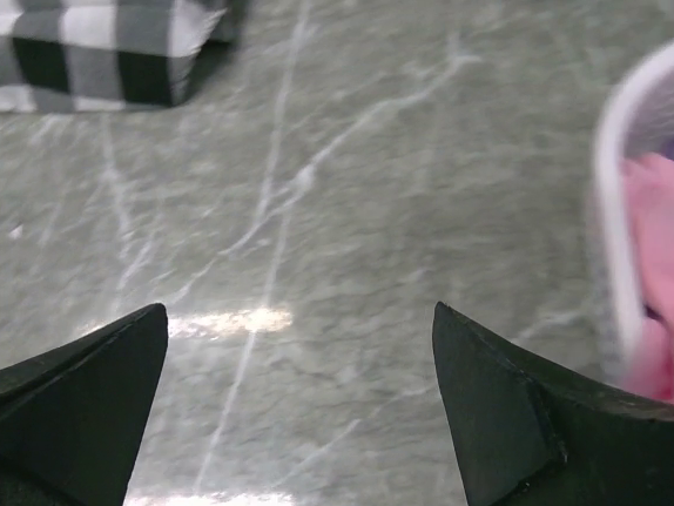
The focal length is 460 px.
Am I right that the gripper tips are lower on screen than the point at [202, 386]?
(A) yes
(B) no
(B)
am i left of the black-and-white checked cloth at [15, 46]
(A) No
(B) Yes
(A)
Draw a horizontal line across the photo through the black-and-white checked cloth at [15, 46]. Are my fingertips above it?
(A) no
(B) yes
(A)
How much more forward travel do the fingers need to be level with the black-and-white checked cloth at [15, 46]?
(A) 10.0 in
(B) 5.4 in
(A)
